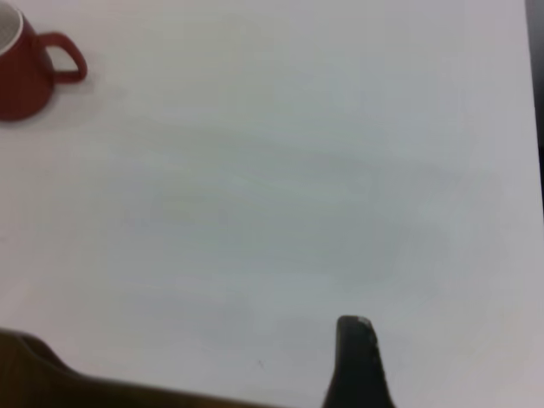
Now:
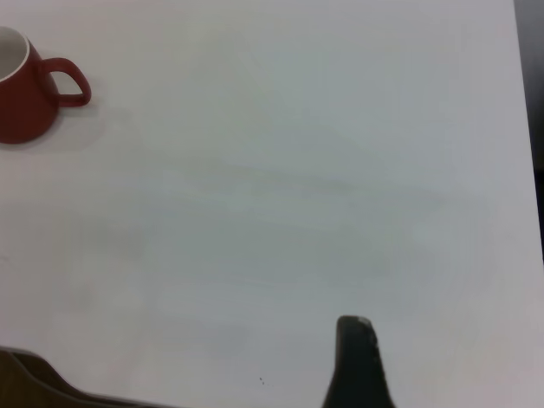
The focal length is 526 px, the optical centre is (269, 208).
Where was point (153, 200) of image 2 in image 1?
[152, 179]
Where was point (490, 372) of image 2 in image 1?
[491, 353]
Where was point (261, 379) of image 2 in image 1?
[261, 360]
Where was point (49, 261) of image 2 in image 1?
[48, 241]
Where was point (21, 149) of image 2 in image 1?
[16, 126]
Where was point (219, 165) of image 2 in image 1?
[219, 144]
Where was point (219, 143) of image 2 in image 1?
[219, 121]
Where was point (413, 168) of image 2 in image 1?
[416, 147]
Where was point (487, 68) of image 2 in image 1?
[493, 44]
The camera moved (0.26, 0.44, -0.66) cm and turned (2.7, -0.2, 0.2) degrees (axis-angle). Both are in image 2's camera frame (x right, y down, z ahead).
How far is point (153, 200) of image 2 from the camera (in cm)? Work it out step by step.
In image 1: (152, 179)
Lens distortion: small
Without the rotation = (152, 179) rotated by (-2.7, 0.2, -0.2) degrees = (154, 204)
Disparity in y = 204 - 200 = 4 px, too small to triangulate
Estimated depth ≈ 52.1 cm
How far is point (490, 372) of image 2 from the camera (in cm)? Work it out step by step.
In image 1: (491, 353)
Lens distortion: small
Without the rotation = (491, 353) rotated by (-2.7, 0.2, -0.2) degrees = (497, 379)
Disparity in x = 497 - 490 = 7 px, too small to triangulate
Estimated depth ≈ 45.5 cm
